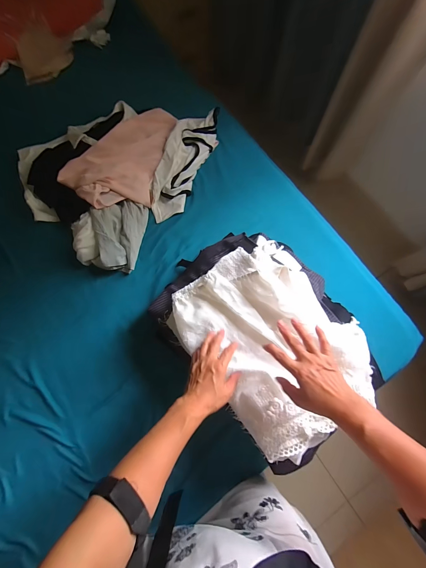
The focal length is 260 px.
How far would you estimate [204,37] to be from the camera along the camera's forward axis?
1349 mm

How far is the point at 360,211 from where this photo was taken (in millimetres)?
1410

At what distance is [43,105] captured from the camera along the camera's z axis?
1.172 metres

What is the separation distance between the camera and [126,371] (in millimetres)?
672

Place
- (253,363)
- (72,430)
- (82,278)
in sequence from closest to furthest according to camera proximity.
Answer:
(253,363)
(72,430)
(82,278)

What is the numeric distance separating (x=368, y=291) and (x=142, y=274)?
65.2 centimetres

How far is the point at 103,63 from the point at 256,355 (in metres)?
1.624

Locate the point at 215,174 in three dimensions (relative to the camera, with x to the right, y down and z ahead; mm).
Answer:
(9, -353, 829)

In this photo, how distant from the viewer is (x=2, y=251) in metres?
0.759

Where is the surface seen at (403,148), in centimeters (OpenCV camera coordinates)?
(95.3, -67.6, 128.9)

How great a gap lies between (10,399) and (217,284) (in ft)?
2.056

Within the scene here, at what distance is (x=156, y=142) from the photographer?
0.840m

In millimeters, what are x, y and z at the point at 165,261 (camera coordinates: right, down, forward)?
(-136, -64, 748)

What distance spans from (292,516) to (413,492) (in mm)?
298

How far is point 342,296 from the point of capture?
744mm

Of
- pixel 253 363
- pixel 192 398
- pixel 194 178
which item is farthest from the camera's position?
pixel 194 178

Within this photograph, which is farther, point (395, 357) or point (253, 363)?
point (395, 357)

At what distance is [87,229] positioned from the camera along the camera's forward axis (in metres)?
0.719

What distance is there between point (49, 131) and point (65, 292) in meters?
0.981

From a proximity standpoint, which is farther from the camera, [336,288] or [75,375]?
[336,288]

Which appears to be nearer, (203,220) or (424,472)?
(424,472)

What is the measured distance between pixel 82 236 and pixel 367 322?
32.37 inches

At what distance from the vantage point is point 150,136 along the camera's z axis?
851 millimetres
